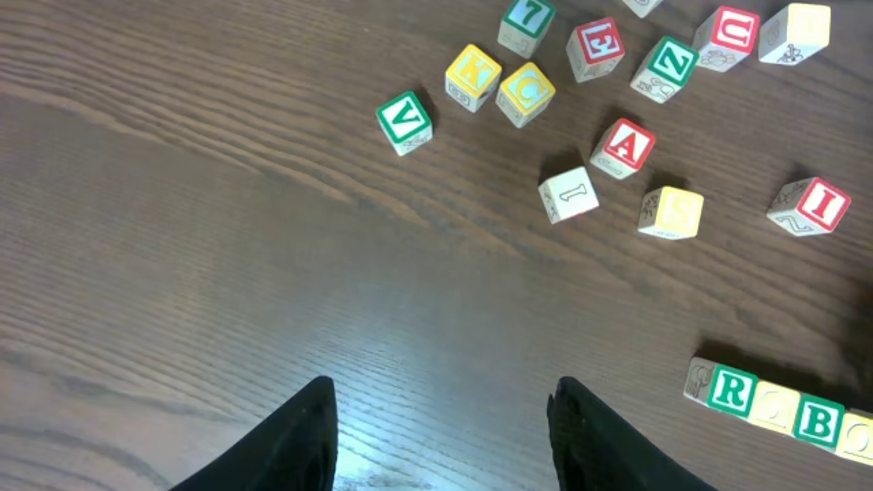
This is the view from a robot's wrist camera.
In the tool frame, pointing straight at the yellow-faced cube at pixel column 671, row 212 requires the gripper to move down.
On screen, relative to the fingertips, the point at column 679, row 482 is lower.
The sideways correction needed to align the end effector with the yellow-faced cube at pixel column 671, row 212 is 16.1 cm to the right.
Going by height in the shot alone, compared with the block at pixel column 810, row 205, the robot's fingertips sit lower.
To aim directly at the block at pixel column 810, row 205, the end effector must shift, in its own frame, down.
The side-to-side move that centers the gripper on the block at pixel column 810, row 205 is 25.9 cm to the right.
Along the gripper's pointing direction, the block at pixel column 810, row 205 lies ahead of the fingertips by 21.7 cm.
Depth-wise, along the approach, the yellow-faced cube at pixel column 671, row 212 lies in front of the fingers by 21.5 cm.
